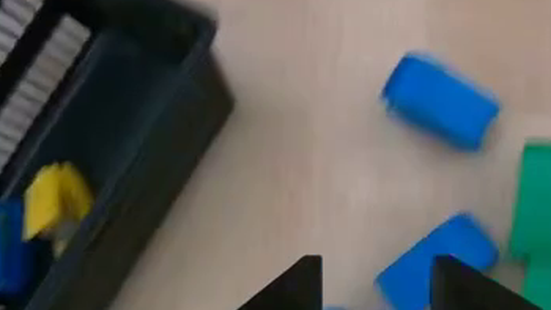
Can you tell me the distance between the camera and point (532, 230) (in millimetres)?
146

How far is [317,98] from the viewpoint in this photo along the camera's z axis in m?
0.210

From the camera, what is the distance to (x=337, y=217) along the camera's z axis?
0.628 feet

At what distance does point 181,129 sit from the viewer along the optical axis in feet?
0.611

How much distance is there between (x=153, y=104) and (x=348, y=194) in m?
0.102

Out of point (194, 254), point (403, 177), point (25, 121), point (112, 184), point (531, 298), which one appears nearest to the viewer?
point (531, 298)

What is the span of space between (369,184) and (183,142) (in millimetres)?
71

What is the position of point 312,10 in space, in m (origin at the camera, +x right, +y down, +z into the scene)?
(0.017, -0.062, 0.224)

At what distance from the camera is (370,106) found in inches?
7.88

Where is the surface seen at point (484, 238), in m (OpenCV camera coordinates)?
(0.065, 0.026, 0.151)

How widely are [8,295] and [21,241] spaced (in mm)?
24

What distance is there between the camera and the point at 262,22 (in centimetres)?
23.2

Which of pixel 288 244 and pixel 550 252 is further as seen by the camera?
pixel 288 244

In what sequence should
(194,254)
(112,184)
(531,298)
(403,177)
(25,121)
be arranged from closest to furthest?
(531,298), (112,184), (403,177), (194,254), (25,121)

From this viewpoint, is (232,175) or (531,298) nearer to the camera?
(531,298)

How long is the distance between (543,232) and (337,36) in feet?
0.376

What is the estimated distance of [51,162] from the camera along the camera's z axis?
24.9 centimetres

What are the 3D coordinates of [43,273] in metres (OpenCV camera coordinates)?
(-0.100, 0.052, 0.228)

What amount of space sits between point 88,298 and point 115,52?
0.120m

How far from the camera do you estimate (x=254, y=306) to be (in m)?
0.078

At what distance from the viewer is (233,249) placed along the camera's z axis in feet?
0.667

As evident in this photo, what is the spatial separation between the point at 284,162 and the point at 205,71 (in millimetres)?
50

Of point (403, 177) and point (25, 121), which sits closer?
point (403, 177)
